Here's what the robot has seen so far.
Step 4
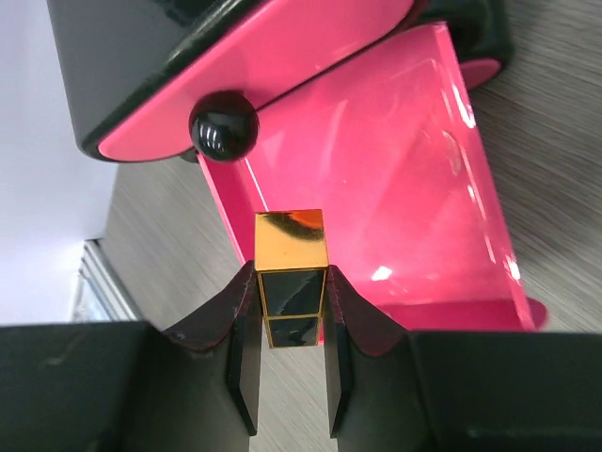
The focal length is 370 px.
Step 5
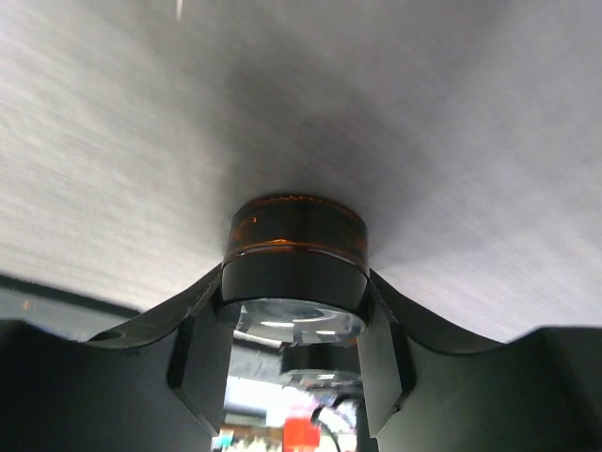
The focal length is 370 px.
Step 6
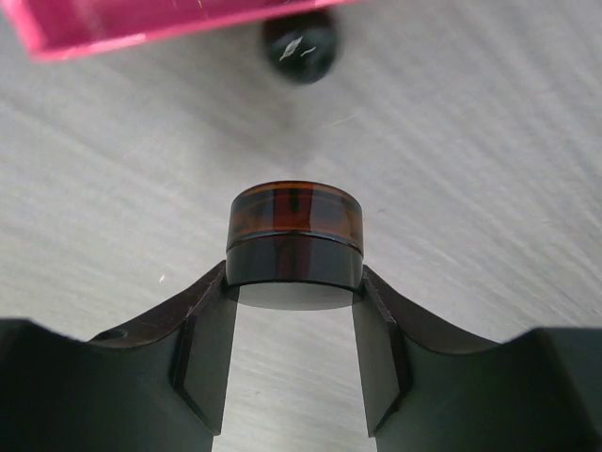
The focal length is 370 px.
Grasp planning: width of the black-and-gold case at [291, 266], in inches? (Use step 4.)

Approximately 0.9 in.

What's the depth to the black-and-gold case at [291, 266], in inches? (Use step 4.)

Approximately 4.9 in.

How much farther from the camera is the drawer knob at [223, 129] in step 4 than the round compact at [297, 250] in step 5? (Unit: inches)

2.1 in.

